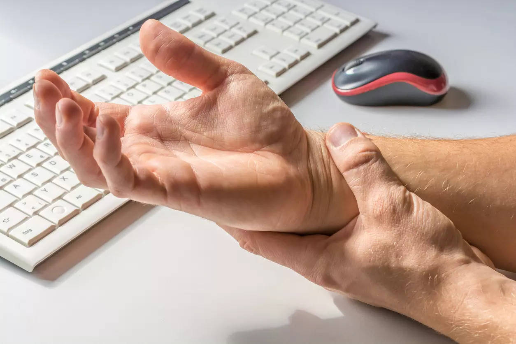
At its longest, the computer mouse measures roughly 8.5 cm.
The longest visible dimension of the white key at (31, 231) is 2.6 cm.
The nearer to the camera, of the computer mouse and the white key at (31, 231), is the white key.
